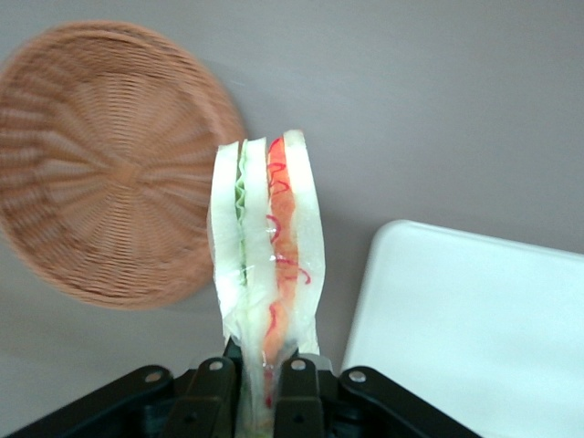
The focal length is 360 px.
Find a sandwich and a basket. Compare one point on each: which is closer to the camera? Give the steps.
Sandwich: pixel (265, 265), depth ≈ 14.5 cm
Basket: pixel (100, 164), depth ≈ 40.2 cm
Depths: 14.5 < 40.2
Closer: sandwich
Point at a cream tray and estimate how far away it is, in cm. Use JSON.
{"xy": [474, 319], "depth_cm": 41.5}
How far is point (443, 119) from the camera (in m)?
0.378
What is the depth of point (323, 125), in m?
0.389
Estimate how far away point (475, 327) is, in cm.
41.7
